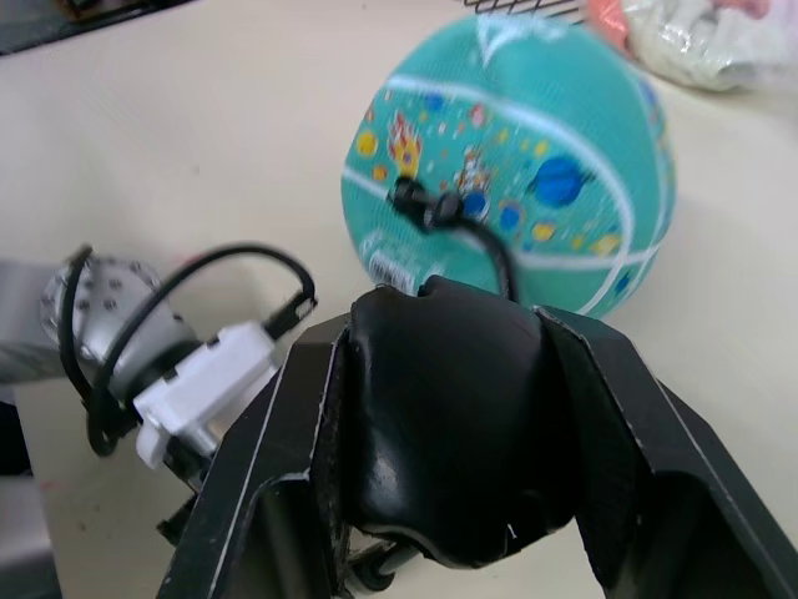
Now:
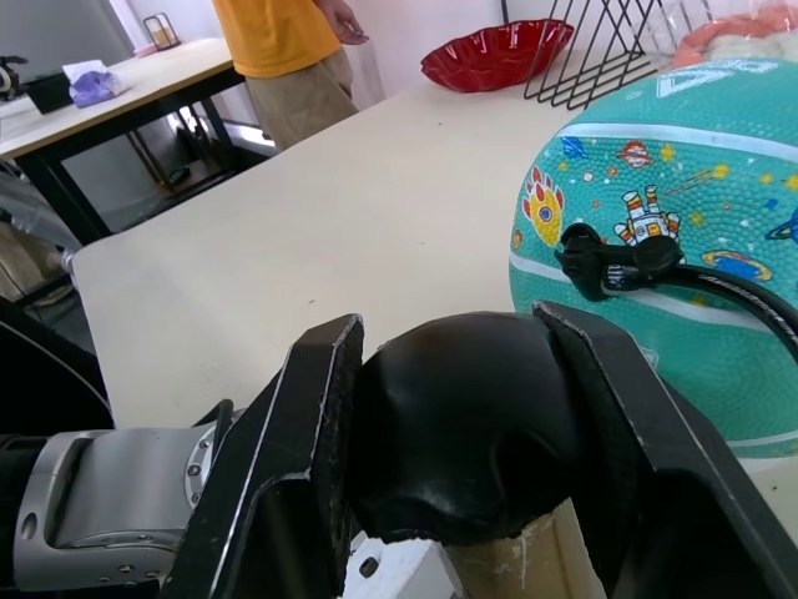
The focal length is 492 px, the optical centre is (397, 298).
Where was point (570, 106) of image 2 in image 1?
hidden
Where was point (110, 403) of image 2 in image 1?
out of view
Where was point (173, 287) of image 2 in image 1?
[59, 133]
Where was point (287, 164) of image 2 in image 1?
[200, 18]
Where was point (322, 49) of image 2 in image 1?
out of view
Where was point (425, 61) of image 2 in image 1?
out of view
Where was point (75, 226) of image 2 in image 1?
out of view
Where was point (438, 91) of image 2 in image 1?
out of view
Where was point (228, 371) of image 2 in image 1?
[108, 225]
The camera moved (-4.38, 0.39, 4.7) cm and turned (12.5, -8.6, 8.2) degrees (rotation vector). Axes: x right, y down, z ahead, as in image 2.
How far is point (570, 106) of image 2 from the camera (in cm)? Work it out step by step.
In image 1: hidden, so can't triangulate
Depth by eye ≈ 60.9 cm
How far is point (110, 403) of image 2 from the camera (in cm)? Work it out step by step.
In image 1: out of view, so can't triangulate
Depth by eye ≈ 40.0 cm
